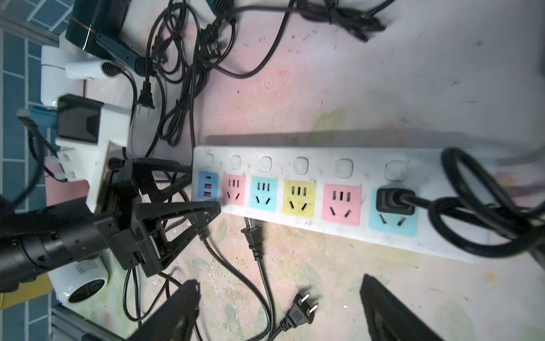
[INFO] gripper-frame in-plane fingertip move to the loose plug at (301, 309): right by 2.8 cm and down by 12.8 cm
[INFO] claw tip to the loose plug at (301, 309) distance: 14.6 cm
